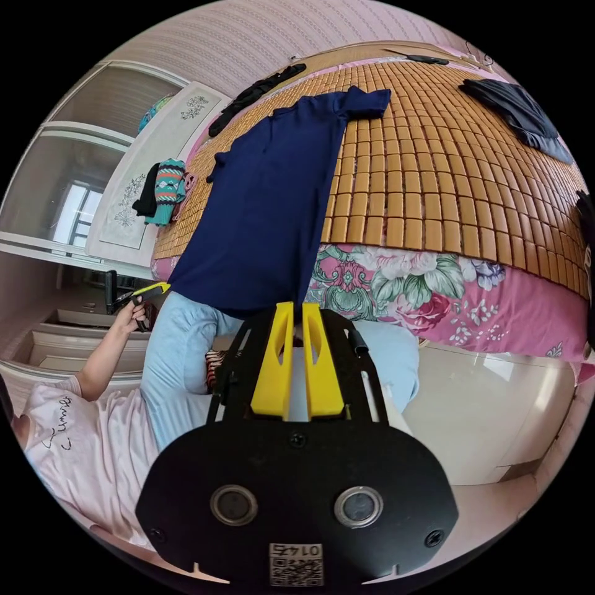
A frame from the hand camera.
(1) which is deeper point [168, 206] or point [429, 255]
Solution: point [168, 206]
(2) How far is it from point [387, 310] over to point [176, 408]? [millimeters] Leave out the unit.
Solution: 384
(3) Give me the depth of point [176, 408]. [millimeters] Leave out the unit.
Solution: 240
(4) Determine whether point [187, 305] is located at a distance greater than 200mm from the camera.
Solution: Yes.
